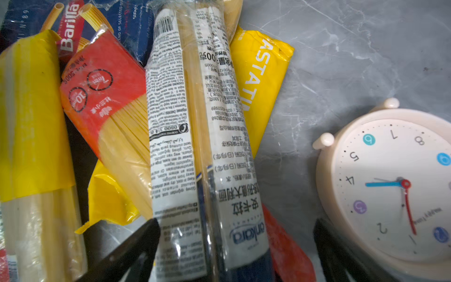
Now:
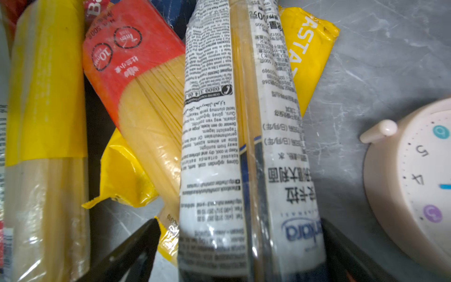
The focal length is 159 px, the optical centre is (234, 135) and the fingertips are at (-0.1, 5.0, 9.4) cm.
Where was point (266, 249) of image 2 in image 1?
[219, 253]
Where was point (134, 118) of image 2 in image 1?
[113, 152]
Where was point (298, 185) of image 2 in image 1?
[242, 200]
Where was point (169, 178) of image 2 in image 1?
[147, 201]
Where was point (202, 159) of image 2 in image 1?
[165, 190]
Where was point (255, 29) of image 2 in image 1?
[204, 69]
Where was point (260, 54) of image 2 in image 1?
[209, 93]
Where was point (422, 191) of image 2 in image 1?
[353, 190]
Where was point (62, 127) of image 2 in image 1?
[49, 164]
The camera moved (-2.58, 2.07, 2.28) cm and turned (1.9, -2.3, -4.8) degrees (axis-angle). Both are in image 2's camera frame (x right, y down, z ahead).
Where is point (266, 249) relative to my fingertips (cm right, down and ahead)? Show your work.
Same point in image 1: (219, 253)
Lens distortion: small
Corrected for the turn = (219, 253) rotated by (-1.9, 2.3, 4.8) degrees = (215, 259)
Parallax in x = 215 - 266 = -51 px
Pixels from centre = 215 - 234 = -19 px
Depth = (focal length · move right - pixels from centre · move ahead) / parallax = (159 · (-2.58) - (-19) · 2.28) / (-51) = (-410.22 - (-43.32)) / (-51) = -366.9 / (-51) = 7.2 cm
Right of the camera ≈ 1.4 cm
Down from the camera ≈ 4.9 cm
From the fingertips = (right, down, depth) - fingertips = (1.4, 4.9, 7.2) - (-0.1, 5.0, 9.4) = (1.5, -0.1, -2.2) cm
Would the fingertips close on that exact spot? maybe
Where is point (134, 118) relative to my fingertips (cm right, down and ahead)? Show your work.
Same point in image 1: (113, 152)
Lens distortion: small, but non-square pixels can throw off triangulation
Depth by eye ≈ 11.5 cm
Right of the camera = (x - centre x) · depth / focal length = (134 - 234) · 11.5 / 159 = -7.2 cm
Down from the camera = (y - centre y) · depth / focal length = (118 - 135) · 11.5 / 159 = -1.2 cm
From the fingertips = (right, down, depth) - fingertips = (-7.2, -1.2, 11.5) - (-0.1, 5.0, 9.4) = (-7.1, -6.2, 2.1) cm
Would the fingertips close on that exact spot? no
